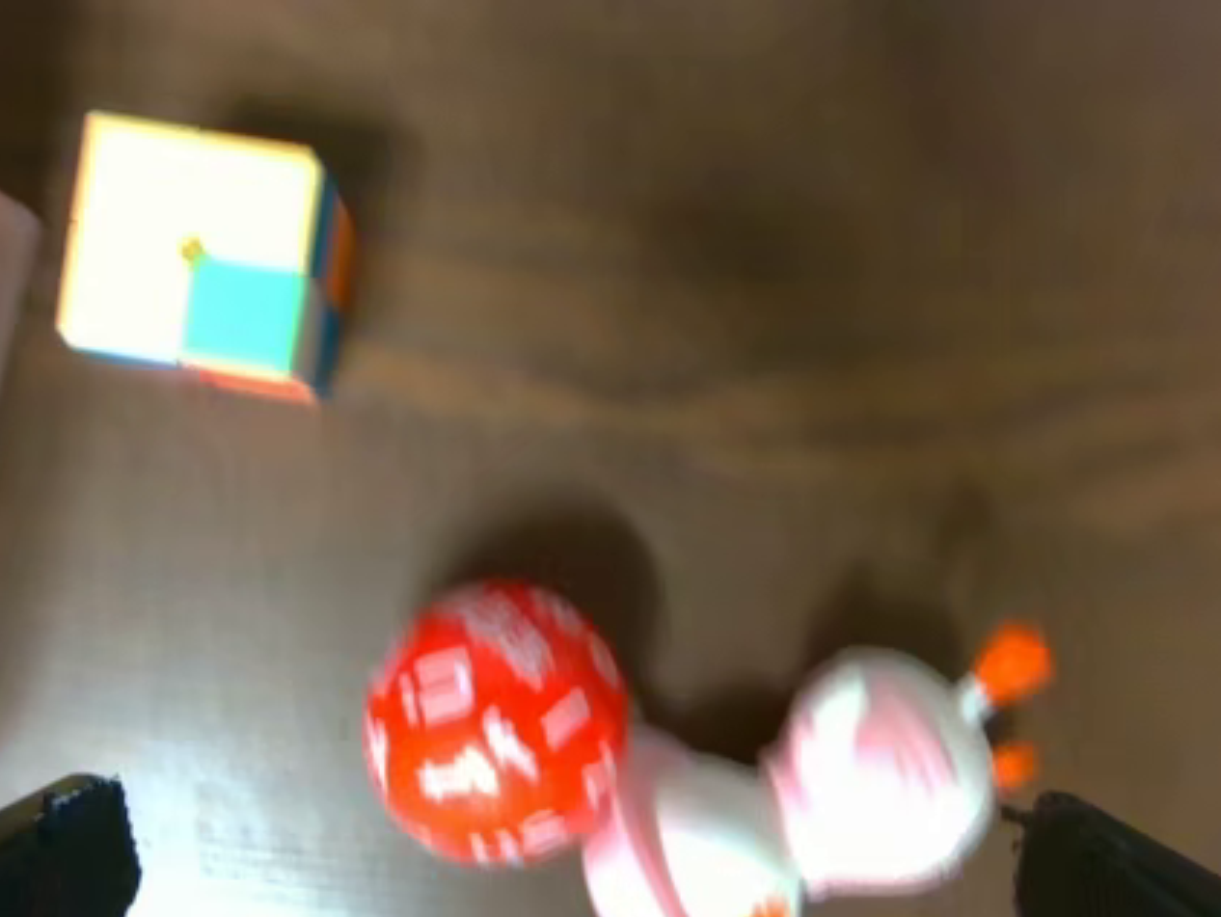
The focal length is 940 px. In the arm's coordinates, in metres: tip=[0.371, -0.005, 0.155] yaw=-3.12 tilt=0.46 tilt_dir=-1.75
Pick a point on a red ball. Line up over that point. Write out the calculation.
Red ball: pixel (496, 713)
Spot straight below the gripper: (514, 690)
Offset right in the image ≈ -0.004 m
Offset up in the image ≈ -0.004 m
Image right, in the arm's axes = (cos(yaw), sin(yaw)) = (cos(-3.12), sin(-3.12)) = (-1.000, -0.022)
Image up, in the arm's axes = (-sin(yaw), cos(yaw)) = (0.022, -1.000)
Move = offset right · image right + offset up · image up = -0.004 · (-1.000, -0.022) + (-0.004) · (0.022, -1.000) = (0.004, 0.004) m
New position = tip + move = (0.371, -0.005) + (0.004, 0.004) = (0.375, -0.001) m
Distance to move = √(0.004² + 0.004²) = 0.006 m
Lined up before the move (within 0.02 m)? 0.006 < 0.02, so yes
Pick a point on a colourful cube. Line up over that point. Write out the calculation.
Colourful cube: pixel (206, 270)
Spot straight below the gripper: (514, 690)
Offset right in the image ≈ -0.067 m
Offset up in the image ≈ 0.090 m
Image right, in the arm's axes = (cos(yaw), sin(yaw)) = (cos(-3.12), sin(-3.12)) = (-1.000, -0.022)
Image up, in the arm's axes = (-sin(yaw), cos(yaw)) = (0.022, -1.000)
Move = offset right · image right + offset up · image up = -0.067 · (-1.000, -0.022) + 0.090 · (0.022, -1.000) = (0.069, -0.089) m
New position = tip + move = (0.371, -0.005) + (0.069, -0.089) = (0.440, -0.094) m
Distance to move = √(0.069² + (-0.089)²) = 0.113 m
Lined up before the move (within 0.02 m)? 0.113 ≥ 0.02, so no
